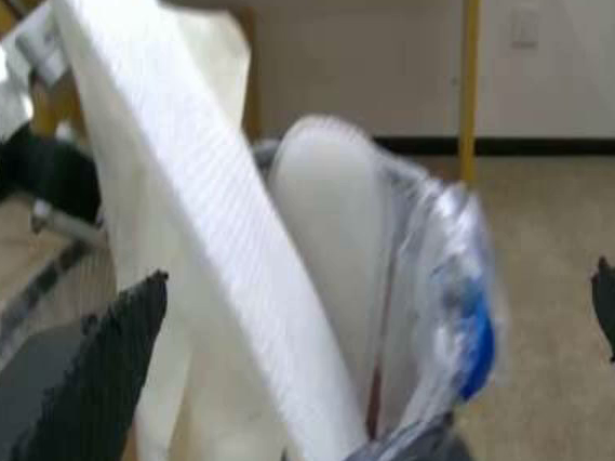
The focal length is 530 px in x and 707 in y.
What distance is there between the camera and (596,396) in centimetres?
80.2

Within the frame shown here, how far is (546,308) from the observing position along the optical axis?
1.022 meters

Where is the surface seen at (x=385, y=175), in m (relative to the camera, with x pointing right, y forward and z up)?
(0.043, 0.289, 0.022)

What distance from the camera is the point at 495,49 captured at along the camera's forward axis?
70.50 inches

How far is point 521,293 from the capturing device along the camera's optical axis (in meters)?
1.084

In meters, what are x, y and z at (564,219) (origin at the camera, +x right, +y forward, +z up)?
(0.692, 1.380, 0.023)

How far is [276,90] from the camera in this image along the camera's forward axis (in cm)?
193.9

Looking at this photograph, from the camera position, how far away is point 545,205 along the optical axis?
146.0 cm

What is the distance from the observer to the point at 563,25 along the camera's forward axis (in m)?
1.724

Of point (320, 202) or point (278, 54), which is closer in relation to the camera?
point (320, 202)

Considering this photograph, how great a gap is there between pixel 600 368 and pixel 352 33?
1229 millimetres

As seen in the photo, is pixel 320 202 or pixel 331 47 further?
pixel 331 47

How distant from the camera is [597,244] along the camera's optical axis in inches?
48.98

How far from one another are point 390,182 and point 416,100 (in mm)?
1618

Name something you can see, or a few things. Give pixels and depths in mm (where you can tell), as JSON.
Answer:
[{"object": "slipper", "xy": [189, 161]}, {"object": "liner", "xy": [458, 314], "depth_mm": 216}]

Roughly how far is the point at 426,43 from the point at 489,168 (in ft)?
1.231

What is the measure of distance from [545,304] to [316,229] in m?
0.881

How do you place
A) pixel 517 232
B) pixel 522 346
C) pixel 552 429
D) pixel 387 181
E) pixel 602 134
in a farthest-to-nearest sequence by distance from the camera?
pixel 602 134 > pixel 517 232 > pixel 522 346 > pixel 552 429 > pixel 387 181
